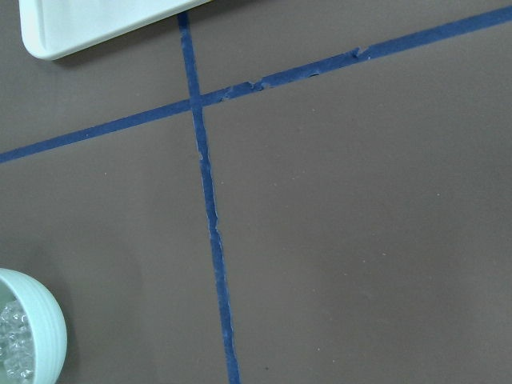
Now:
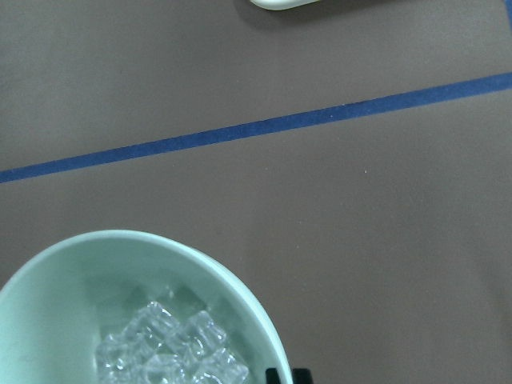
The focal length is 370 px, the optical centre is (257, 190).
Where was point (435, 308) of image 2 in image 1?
[141, 264]
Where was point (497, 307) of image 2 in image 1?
[173, 261]
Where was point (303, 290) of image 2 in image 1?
[73, 255]
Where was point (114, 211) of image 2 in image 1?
out of view
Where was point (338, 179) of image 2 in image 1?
[91, 179]
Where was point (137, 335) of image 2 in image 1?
out of view
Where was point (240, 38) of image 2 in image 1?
[37, 80]
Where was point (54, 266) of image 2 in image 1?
out of view
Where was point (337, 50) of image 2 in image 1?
[90, 87]
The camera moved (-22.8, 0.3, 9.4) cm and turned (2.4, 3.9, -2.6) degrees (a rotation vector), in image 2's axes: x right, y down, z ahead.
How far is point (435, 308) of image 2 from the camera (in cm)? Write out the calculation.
In image 1: (141, 264)
Lens distortion: small
Without the rotation = (141, 264) rotated by (-2.4, -3.9, 2.6) degrees = (108, 276)
Parallax in x = 108 - 435 = -327 px
Pixels from centre = 108 - 257 = -149 px
Depth = (focal length * move right - pixels from centre * move ahead) / parallax = (370 * (-22.8) - (-149) * 9.4) / (-327) = (-8436 - (-1400.6)) / (-327) = -7035.4 / (-327) = 21.5 cm
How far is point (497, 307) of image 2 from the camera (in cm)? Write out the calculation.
In image 1: (173, 261)
Lens distortion: small
Without the rotation = (173, 261) rotated by (-2.4, -3.9, 2.6) degrees = (142, 274)
Parallax in x = 142 - 497 = -355 px
Pixels from centre = 142 - 257 = -115 px
Depth = (focal length * move right - pixels from centre * move ahead) / parallax = (370 * (-22.8) - (-115) * 9.4) / (-355) = (-8436 - (-1081)) / (-355) = -7355 / (-355) = 20.7 cm
